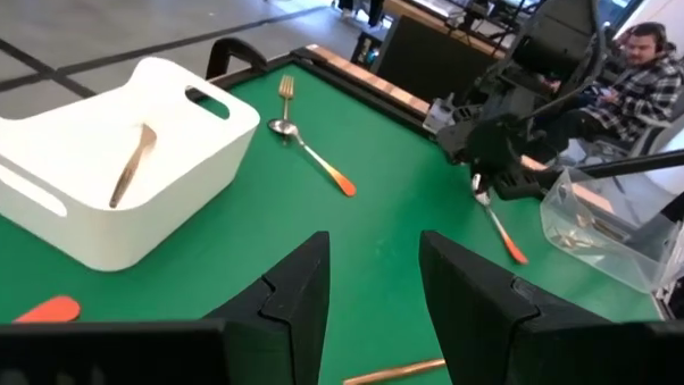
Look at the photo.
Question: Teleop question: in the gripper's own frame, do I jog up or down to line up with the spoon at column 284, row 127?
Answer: Down.

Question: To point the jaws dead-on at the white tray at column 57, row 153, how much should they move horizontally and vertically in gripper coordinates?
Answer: 10.1 in left; 1.1 in down.

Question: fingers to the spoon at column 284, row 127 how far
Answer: 17.0 in.

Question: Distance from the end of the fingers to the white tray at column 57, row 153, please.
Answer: 13.1 in.

